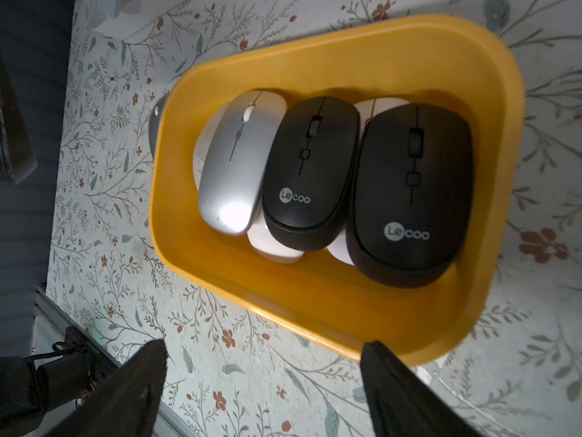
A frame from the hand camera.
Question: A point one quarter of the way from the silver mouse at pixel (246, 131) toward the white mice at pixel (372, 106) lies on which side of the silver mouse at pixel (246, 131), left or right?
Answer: Right.

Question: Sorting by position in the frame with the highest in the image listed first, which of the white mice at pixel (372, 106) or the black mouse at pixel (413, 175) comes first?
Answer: The white mice.

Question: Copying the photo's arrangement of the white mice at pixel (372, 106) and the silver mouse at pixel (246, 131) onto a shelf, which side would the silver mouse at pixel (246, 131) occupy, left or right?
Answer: Left.

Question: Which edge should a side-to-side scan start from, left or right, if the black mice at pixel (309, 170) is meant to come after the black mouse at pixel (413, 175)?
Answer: Right.

